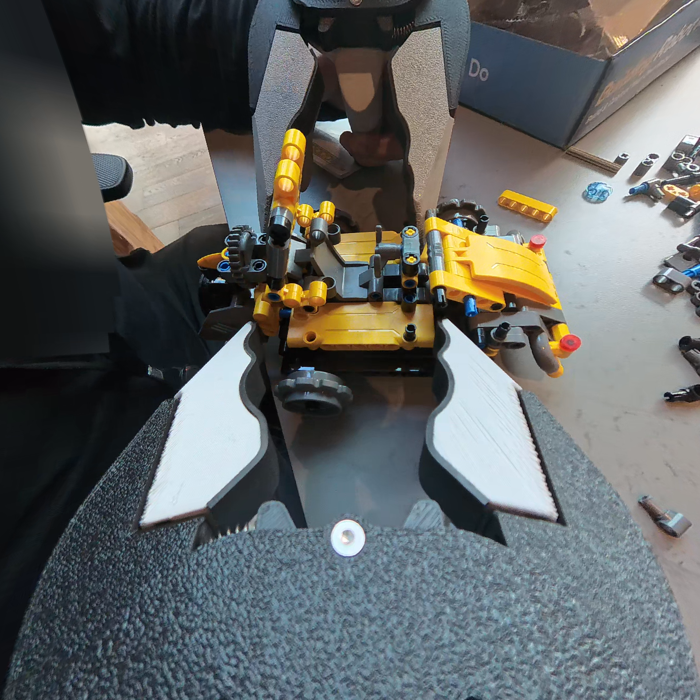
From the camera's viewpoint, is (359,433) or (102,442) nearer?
(359,433)

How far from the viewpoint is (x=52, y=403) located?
0.559 ft

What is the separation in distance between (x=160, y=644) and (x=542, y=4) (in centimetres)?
37.8

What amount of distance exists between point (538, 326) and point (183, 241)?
1.330 feet

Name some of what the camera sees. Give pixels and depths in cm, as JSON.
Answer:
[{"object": "yellow beam", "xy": [526, 204], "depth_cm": 20.6}, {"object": "blue cardboard box", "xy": [530, 87], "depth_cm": 22.3}, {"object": "grey connector", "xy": [662, 521], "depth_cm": 12.5}]

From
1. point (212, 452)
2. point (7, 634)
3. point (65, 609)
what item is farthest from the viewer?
point (7, 634)

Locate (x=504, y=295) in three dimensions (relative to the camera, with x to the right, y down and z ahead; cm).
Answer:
(7.1, -2.5, 13.5)

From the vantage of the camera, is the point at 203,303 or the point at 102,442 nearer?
the point at 203,303

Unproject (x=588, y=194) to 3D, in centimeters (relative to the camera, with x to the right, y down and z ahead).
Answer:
(17.1, -11.2, 21.1)

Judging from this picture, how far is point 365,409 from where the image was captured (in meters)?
0.17

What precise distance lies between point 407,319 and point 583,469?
8.9 centimetres

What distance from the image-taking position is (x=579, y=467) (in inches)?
2.69

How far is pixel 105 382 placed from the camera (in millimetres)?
198

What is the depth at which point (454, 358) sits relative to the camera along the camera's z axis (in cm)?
10.6

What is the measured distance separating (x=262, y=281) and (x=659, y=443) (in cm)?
20.4

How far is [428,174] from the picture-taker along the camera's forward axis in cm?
14.2

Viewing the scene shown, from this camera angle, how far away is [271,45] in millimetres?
148

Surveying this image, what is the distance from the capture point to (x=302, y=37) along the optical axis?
153 millimetres
